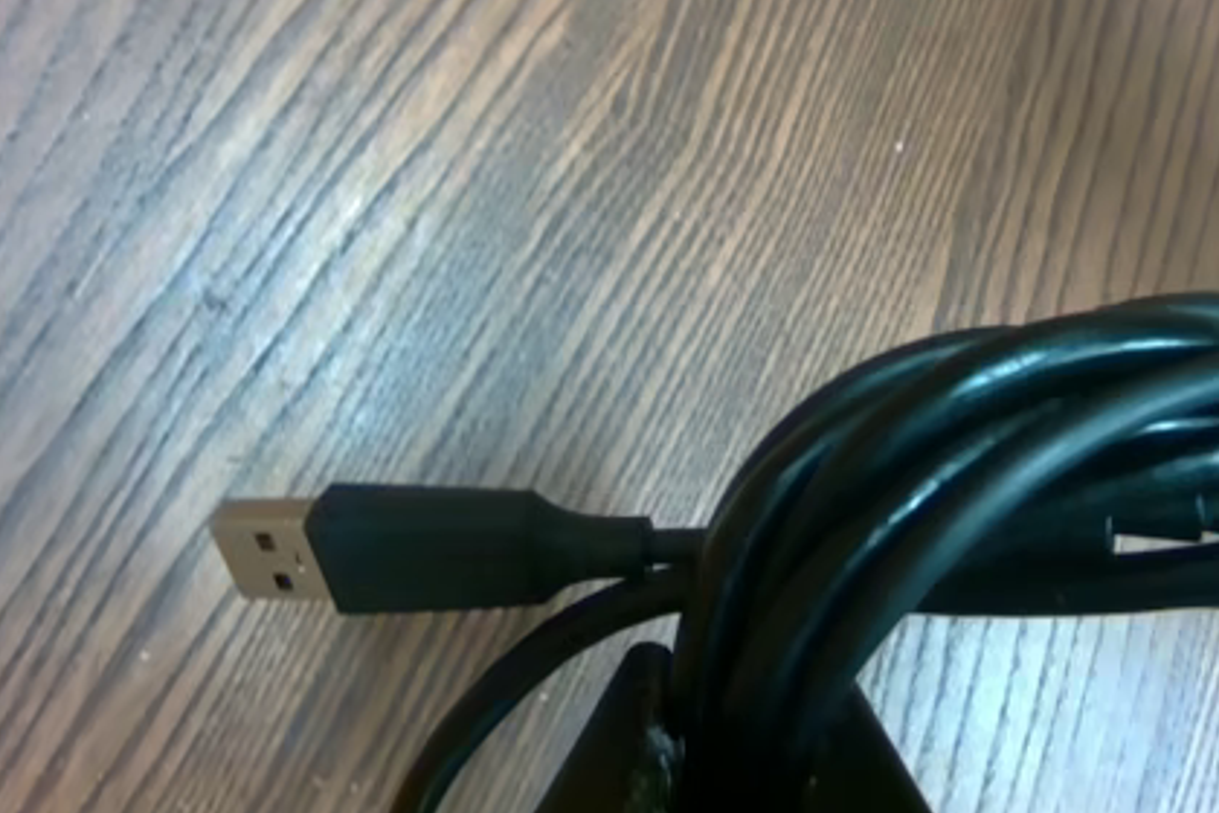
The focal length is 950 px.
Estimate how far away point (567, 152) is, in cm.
21.6
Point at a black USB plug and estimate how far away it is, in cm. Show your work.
Position in the image: (390, 550)
Opposite edges: (455, 489), (455, 608)
Size in pixels = 608 - 489 = 119 px
True size ≈ 1.6 cm
Distance = focal length × true size / size in pixels = 950 × 1.6 / 119 = 12.8 cm
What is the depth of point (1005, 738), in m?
0.24
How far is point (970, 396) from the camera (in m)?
0.09
